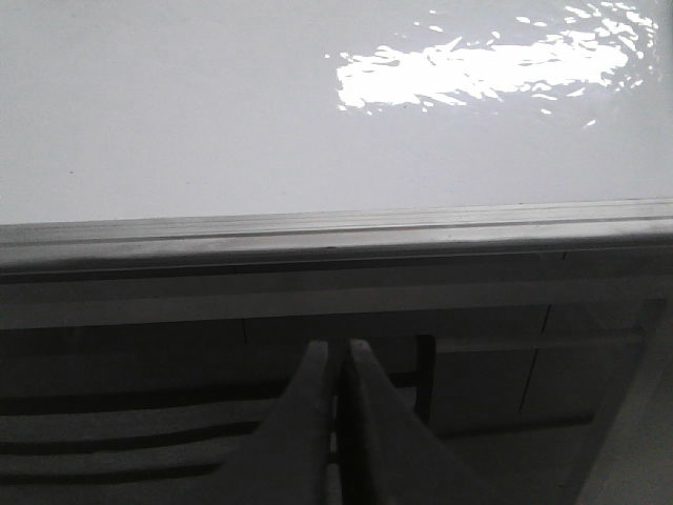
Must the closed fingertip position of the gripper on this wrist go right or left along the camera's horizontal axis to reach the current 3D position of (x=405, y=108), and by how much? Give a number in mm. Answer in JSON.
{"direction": "right", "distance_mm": 34}

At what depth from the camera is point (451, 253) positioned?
0.777 ft

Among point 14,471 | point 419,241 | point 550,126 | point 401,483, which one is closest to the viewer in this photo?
point 401,483

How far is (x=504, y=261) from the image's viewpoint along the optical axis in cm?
24.5

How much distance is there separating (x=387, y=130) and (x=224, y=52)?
89 mm

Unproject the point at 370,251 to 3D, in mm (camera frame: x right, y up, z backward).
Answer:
(15, -9, -234)

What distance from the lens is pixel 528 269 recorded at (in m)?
0.253

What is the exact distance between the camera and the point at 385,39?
259 mm

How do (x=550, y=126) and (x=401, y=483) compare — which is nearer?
(x=401, y=483)

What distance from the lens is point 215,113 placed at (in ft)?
0.818

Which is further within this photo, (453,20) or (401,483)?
(453,20)

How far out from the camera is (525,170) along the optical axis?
0.248m

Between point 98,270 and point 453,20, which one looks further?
point 453,20

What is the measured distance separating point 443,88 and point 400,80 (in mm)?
21

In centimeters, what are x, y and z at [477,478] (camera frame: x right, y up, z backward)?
(1.8, -3.2, -6.7)

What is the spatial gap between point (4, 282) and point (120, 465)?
0.692ft

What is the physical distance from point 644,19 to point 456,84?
0.102m

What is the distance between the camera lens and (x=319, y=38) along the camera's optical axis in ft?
0.845

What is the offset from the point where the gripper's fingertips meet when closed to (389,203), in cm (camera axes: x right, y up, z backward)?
(2.5, 4.6, -12.7)

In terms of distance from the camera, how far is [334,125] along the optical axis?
250 mm

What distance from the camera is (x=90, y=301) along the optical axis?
9.86 inches

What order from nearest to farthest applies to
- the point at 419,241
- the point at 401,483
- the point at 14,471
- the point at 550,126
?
the point at 401,483, the point at 419,241, the point at 550,126, the point at 14,471

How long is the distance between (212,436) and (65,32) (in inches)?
10.76

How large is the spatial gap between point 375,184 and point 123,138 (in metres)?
0.121

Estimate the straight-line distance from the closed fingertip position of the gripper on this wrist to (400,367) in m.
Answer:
0.242

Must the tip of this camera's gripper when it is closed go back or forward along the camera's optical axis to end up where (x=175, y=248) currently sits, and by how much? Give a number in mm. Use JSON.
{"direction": "forward", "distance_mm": 113}

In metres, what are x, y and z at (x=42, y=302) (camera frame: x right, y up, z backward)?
(-0.139, -0.034, -0.248)
